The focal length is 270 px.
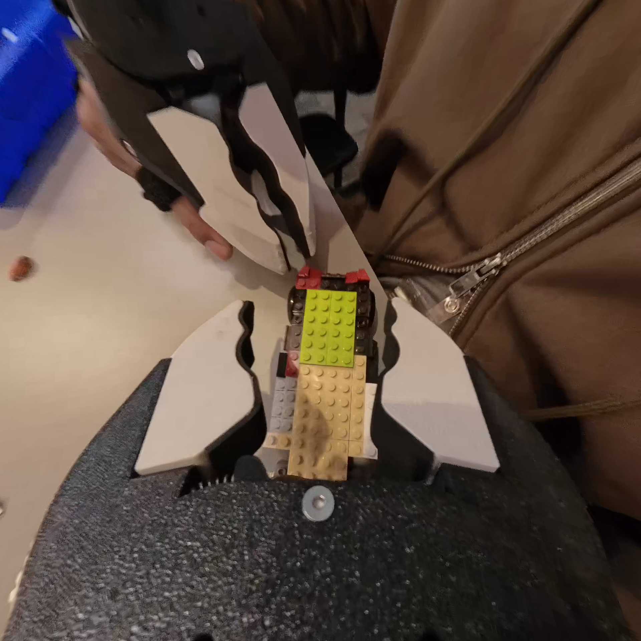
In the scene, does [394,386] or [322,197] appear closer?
[394,386]

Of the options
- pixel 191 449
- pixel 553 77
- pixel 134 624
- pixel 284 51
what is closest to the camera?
pixel 134 624

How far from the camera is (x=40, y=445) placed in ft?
0.566

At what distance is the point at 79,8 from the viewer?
3.98 inches

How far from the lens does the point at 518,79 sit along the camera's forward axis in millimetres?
126

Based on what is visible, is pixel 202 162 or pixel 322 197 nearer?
pixel 202 162

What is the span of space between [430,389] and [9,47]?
374 mm

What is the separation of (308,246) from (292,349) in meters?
0.064

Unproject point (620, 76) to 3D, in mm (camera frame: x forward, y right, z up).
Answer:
(102, 114, 93)

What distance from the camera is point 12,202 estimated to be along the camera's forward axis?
0.229 meters

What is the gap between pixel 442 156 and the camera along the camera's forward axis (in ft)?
0.538

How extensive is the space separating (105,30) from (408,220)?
0.177m

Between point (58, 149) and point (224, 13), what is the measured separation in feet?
0.741

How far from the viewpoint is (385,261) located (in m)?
0.208

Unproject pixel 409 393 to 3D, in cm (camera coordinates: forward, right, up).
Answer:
(7.6, 2.5, -2.1)

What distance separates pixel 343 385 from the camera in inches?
6.11

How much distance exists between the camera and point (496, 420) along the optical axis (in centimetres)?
6.9
